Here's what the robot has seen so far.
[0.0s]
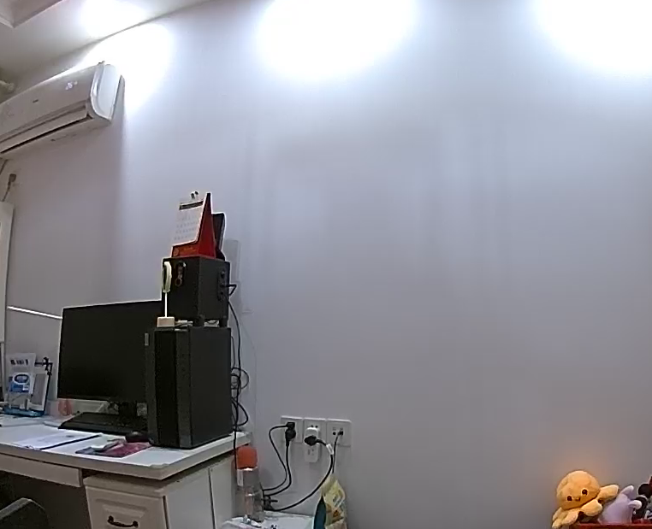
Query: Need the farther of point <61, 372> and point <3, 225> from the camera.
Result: Point <3, 225>
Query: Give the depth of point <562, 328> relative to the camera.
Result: 144cm
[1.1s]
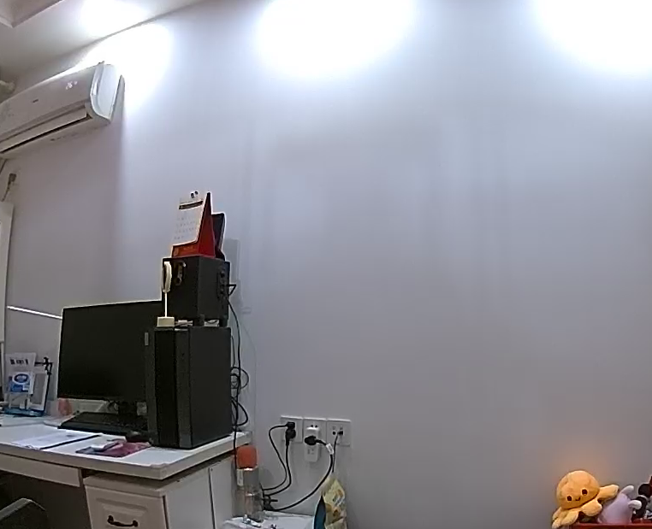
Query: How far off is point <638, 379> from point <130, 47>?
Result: 247cm
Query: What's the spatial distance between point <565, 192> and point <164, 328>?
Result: 126cm
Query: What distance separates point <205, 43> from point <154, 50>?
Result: 28cm
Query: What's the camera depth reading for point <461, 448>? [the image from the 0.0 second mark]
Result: 148cm
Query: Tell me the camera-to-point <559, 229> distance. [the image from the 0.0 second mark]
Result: 149cm
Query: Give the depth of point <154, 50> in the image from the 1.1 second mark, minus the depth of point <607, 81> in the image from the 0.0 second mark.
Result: 64cm
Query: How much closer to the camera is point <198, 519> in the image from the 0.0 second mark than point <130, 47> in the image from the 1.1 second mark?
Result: 89cm
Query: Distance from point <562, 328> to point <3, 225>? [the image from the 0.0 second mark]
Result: 248cm
